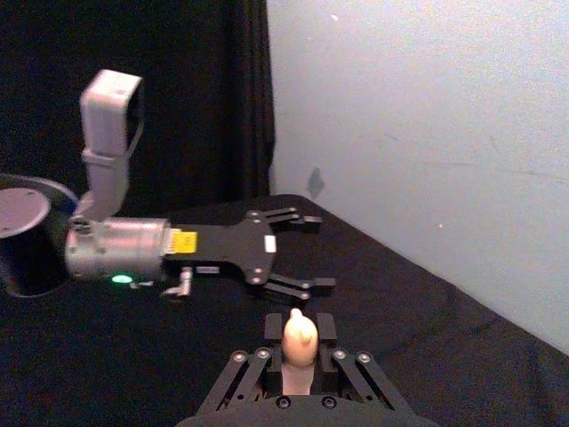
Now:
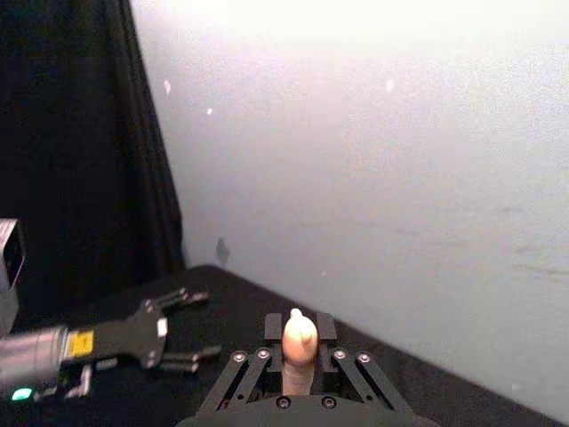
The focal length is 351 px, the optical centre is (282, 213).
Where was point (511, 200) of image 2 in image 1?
out of view
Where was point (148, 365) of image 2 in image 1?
[254, 281]
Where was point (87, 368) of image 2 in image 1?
[187, 270]
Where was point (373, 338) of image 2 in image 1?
[495, 312]
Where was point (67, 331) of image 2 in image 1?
[169, 226]
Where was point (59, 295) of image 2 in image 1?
[149, 198]
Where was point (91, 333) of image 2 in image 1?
[194, 233]
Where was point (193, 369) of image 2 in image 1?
[303, 297]
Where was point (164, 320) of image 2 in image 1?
[271, 237]
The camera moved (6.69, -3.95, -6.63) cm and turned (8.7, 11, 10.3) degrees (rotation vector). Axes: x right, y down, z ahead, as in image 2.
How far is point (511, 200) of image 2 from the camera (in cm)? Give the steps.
In image 1: out of view, so can't triangulate
Depth ≈ 34.7 cm
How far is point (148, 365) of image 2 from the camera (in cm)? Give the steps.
In image 1: (254, 281)
Lens distortion: small
Without the rotation = (254, 281) rotated by (-8.7, -11, -10.3) degrees = (201, 352)
Shift in x = 201 - 148 = 53 px
Pixels from centre = 201 - 282 = -81 px
Depth = (focal length * move right - pixels from centre * move ahead) / shift = (351 * 6.69 - (-81) * (-6.63)) / 53 = (2348.19 - 537.03) / 53 = 1811.16 / 53 = 34.2 cm
